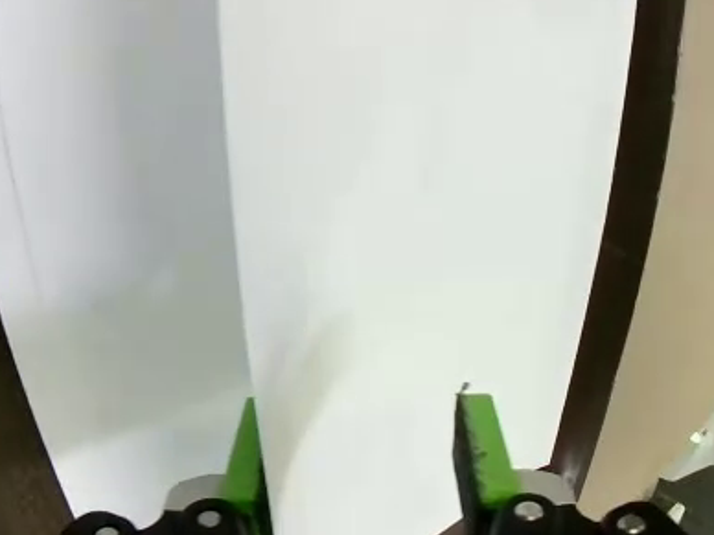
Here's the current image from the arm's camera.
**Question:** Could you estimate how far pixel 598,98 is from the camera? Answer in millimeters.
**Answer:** 237 millimeters

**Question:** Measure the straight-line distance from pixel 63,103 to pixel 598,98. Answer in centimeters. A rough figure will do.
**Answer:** 19 centimeters

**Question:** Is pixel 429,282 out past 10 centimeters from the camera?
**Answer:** Yes

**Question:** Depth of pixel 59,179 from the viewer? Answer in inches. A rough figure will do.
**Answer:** 5 inches

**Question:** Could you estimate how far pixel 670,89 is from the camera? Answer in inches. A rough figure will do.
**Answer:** 9 inches

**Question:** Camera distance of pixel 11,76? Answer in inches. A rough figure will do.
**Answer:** 5 inches

